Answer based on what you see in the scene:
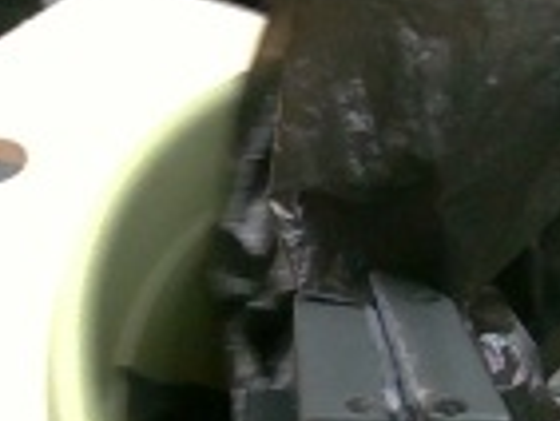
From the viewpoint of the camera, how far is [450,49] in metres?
0.104

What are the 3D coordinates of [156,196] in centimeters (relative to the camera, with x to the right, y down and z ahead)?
(-2.8, -0.3, 19.9)

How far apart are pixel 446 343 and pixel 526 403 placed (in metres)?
0.022

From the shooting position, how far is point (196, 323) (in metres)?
0.215

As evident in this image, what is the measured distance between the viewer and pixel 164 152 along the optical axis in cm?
20.1

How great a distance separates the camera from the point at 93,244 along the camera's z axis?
17.5 centimetres

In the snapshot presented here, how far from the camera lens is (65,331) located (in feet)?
0.498

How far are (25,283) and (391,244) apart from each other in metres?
0.350

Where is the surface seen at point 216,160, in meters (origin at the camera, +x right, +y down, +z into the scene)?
(-0.016, -0.012, 0.215)

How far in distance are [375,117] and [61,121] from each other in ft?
1.517

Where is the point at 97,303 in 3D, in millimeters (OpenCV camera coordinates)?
(-35, 18, 167)

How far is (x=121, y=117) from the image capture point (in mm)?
556

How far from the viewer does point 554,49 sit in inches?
3.97

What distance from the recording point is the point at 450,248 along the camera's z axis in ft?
0.369

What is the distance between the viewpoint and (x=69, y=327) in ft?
0.501

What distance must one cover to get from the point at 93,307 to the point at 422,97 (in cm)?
8.4
